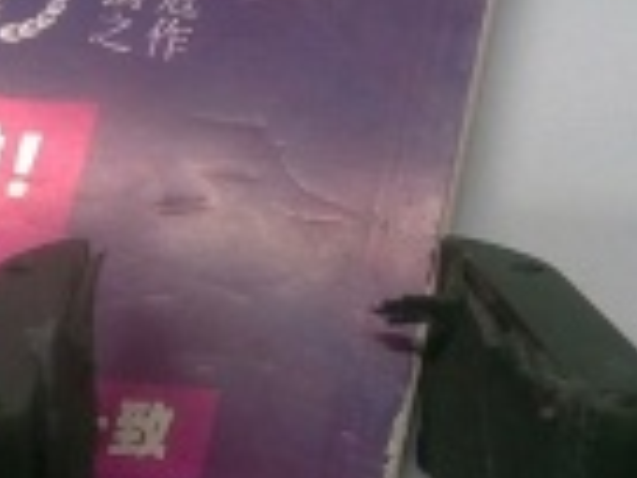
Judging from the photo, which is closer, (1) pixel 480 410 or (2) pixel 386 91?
(1) pixel 480 410

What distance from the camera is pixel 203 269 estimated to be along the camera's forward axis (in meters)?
0.110

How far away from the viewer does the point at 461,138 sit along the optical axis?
0.113 meters

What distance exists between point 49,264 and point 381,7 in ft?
0.157

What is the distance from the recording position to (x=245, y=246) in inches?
4.36

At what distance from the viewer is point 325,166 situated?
0.112m

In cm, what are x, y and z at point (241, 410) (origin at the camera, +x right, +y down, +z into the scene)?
(-0.8, 1.8, 10.6)

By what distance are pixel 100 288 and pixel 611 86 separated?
61 millimetres

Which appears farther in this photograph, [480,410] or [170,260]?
[170,260]

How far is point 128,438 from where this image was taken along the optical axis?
105 mm

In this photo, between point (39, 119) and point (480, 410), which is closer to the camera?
point (480, 410)

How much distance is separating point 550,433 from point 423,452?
0.038 meters

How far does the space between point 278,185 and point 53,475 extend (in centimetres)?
4.7

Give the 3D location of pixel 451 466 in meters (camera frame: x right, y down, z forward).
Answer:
(0.013, 0.023, 0.104)

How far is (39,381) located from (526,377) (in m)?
0.036

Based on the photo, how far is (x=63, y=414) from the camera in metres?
0.078

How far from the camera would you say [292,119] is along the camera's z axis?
0.373ft

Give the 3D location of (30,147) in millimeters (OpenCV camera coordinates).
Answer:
(-33, -11, 114)

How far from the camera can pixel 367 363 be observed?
10.7 centimetres

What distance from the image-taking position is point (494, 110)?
120mm
